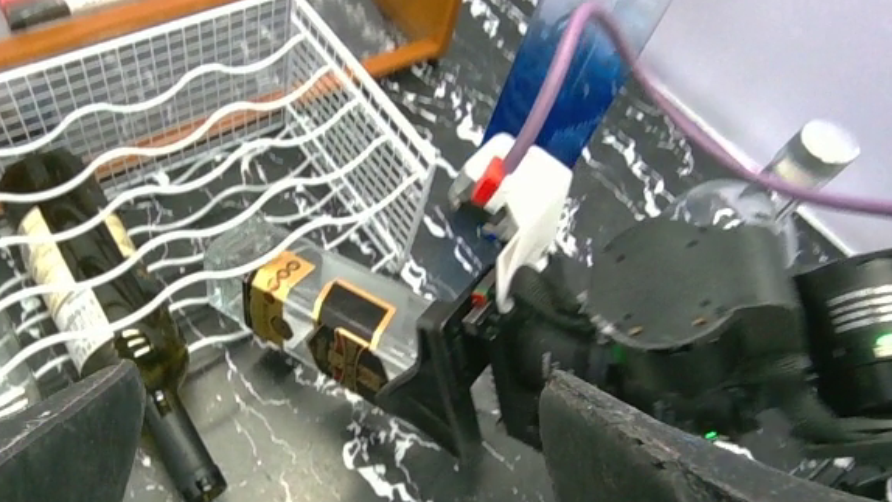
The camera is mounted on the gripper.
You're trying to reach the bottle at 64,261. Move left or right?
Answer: left
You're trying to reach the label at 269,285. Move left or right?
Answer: left
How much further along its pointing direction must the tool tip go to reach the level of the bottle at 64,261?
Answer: ~23.4 centimetres
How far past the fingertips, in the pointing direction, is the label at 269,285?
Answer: ~21.5 centimetres
